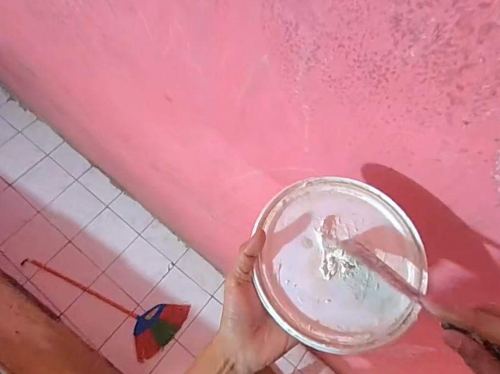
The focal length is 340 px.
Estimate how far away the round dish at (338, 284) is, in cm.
35.4
